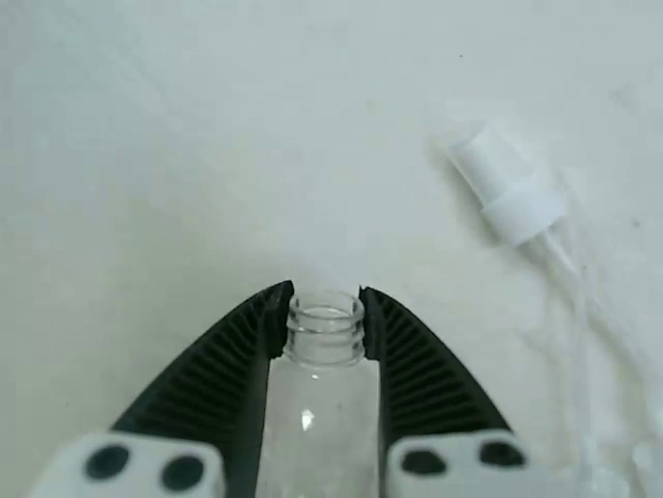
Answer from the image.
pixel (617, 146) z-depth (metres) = 0.16
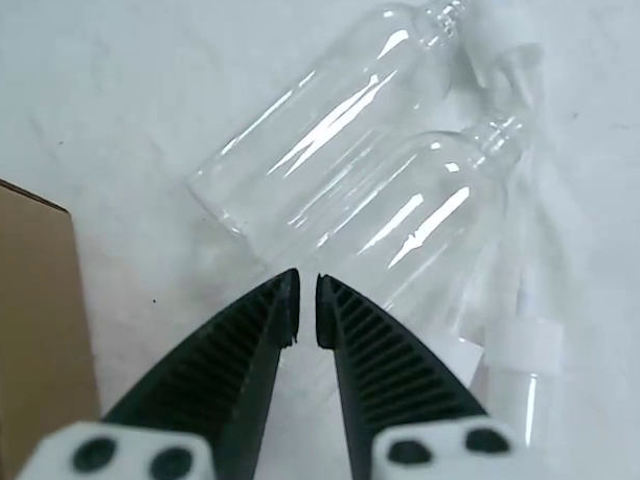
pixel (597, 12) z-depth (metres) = 0.19
